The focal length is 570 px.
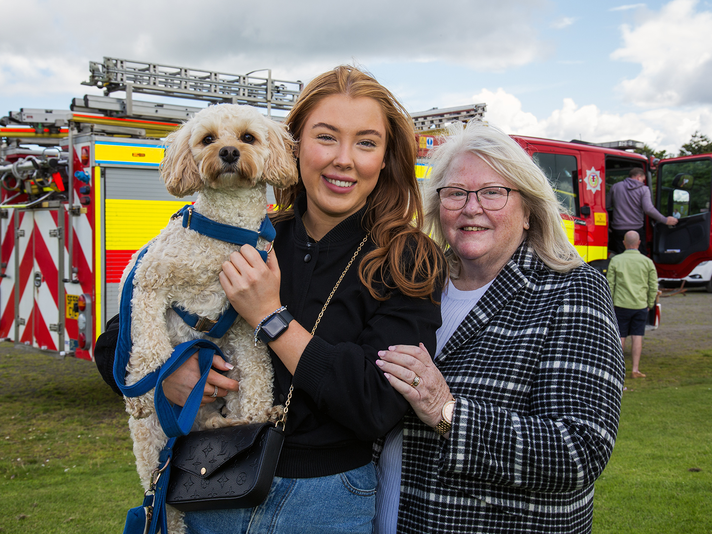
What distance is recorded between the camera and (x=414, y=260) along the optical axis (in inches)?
71.1

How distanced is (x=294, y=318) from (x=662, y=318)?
14.2 m

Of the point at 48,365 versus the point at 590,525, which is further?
the point at 48,365

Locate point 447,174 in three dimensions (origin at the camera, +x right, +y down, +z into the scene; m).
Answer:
(0.37, -0.37, 2.30)

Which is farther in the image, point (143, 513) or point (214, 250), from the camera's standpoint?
point (214, 250)

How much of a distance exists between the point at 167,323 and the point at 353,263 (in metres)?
0.75

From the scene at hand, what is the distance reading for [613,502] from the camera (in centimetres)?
409

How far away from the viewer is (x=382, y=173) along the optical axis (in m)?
2.09

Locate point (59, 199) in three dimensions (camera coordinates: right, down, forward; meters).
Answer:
(-3.16, -0.72, 6.03)

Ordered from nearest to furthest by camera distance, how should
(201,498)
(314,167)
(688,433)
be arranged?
(201,498) < (314,167) < (688,433)

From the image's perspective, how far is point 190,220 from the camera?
2060 millimetres

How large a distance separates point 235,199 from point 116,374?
29.6 inches

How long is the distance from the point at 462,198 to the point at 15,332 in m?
6.42

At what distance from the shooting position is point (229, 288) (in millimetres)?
1824

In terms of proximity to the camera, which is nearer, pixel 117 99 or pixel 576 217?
pixel 117 99

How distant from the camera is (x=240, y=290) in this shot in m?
1.78

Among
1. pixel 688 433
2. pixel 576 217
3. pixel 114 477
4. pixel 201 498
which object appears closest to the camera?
pixel 201 498

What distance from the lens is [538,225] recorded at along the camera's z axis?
224 cm

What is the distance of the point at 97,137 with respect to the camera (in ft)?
18.0

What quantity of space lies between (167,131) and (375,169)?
4.66 m

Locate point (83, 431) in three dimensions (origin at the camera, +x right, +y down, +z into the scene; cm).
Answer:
(-264, 160, 549)

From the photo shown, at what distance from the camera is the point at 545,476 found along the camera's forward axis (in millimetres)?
1656

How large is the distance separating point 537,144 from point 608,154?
1678mm
